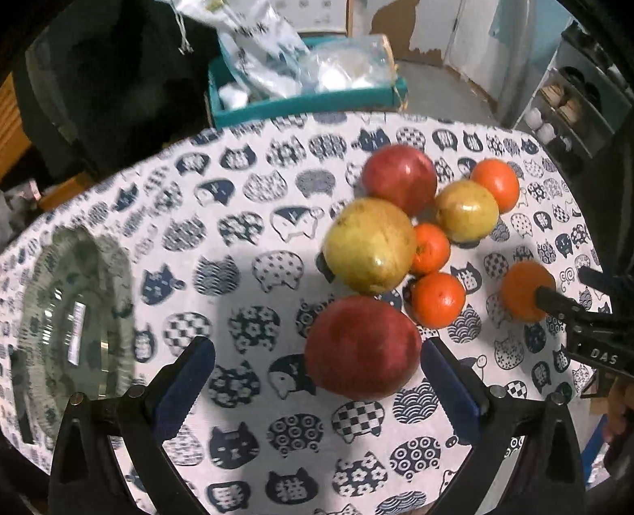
How much more distant than point (x=251, y=430) is point (x=214, y=96) (cm)? Return JSON.
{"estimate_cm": 20.2}
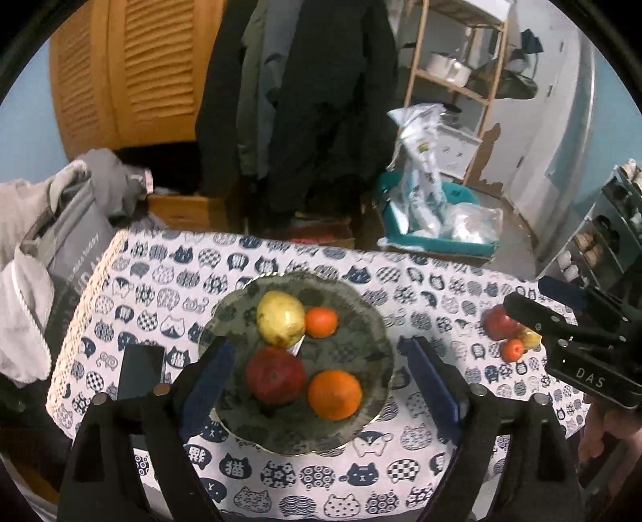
How much more distant than point (x=300, y=76) is point (x=410, y=140) (cm)? Return JSON.
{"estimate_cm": 8.9}
